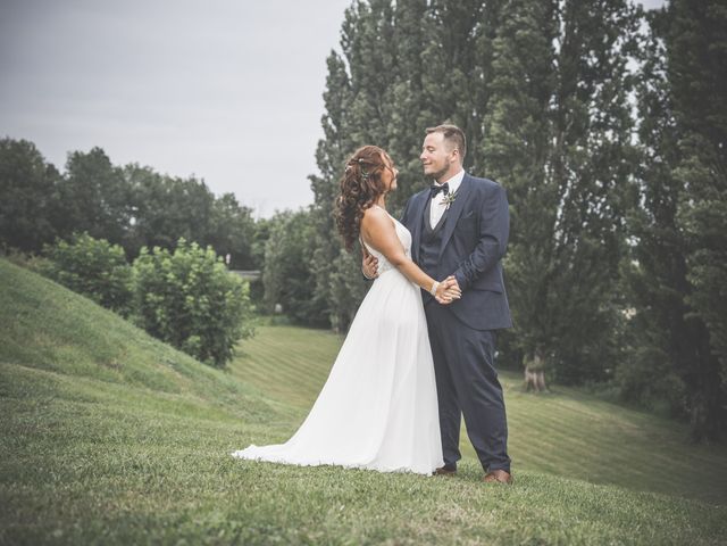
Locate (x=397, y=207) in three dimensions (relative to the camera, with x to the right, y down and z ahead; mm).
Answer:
(1454, -2833, 27156)

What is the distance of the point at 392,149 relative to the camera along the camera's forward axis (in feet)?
90.0

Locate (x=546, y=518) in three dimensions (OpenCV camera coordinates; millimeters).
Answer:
(996, 1330, 3400)

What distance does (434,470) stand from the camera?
4.75 m

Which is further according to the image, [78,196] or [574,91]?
[78,196]

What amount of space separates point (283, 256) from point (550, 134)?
34271mm

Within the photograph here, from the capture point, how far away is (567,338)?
19.5m

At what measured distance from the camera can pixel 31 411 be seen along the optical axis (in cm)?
640

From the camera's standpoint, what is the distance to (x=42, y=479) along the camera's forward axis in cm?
336

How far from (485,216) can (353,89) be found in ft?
106

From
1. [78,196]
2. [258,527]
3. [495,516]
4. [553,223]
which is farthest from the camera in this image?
[78,196]

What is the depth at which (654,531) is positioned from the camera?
3.46m

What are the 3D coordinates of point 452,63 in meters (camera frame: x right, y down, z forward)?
(3.59, -8.43, 25.17)

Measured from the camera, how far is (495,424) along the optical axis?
459cm

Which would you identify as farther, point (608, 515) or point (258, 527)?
point (608, 515)

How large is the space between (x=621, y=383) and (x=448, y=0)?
52.1ft

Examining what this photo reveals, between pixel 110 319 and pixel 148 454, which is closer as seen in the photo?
pixel 148 454

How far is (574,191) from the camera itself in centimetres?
1958

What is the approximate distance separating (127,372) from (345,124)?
25833mm

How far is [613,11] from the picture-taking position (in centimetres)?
1975

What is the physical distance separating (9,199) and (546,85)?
44.1 meters

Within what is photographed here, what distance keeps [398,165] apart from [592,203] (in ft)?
31.7

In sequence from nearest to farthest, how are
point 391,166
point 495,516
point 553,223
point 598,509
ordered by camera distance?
1. point 495,516
2. point 598,509
3. point 391,166
4. point 553,223
